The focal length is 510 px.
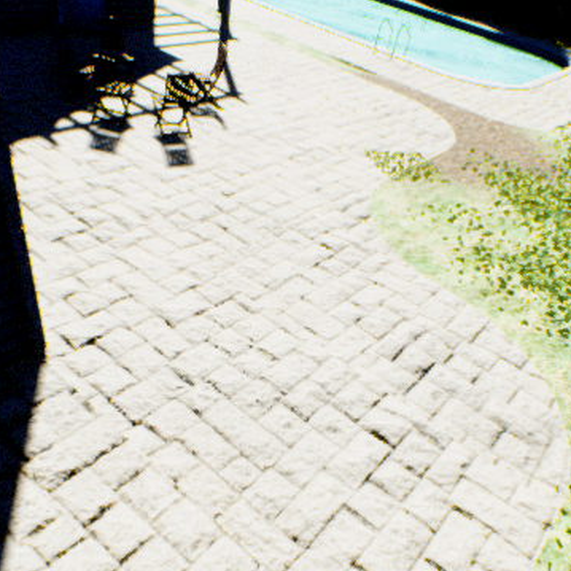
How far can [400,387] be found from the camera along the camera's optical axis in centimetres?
579

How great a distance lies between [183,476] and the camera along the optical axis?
4.32 metres

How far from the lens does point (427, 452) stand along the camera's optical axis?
5088 mm

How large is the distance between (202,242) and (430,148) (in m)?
6.93

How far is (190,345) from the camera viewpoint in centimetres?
568

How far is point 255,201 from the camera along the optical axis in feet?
28.6

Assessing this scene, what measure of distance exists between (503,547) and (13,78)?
39.2 ft

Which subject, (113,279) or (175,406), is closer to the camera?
(175,406)

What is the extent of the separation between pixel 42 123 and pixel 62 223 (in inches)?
134

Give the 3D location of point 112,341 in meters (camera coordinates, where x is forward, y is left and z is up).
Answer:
(5.51, 1.92, -0.63)

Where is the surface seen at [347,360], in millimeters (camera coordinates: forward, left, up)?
(5995, -724, -914)

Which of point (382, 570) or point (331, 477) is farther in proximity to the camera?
point (331, 477)

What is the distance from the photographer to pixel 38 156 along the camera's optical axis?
8.55 meters

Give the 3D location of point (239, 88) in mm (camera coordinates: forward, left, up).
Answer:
(13084, 1147, 4584)

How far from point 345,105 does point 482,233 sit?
5750mm

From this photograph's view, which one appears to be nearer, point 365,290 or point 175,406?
point 175,406

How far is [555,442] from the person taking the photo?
5556 mm

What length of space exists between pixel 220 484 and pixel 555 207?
30.7ft

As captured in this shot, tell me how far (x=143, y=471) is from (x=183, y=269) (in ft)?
10.3

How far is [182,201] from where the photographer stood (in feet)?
27.1

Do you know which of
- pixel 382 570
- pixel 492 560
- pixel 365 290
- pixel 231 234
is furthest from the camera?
pixel 231 234

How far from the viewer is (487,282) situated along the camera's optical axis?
805 centimetres

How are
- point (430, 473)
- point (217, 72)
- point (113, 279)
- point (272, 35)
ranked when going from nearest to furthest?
point (430, 473)
point (113, 279)
point (217, 72)
point (272, 35)
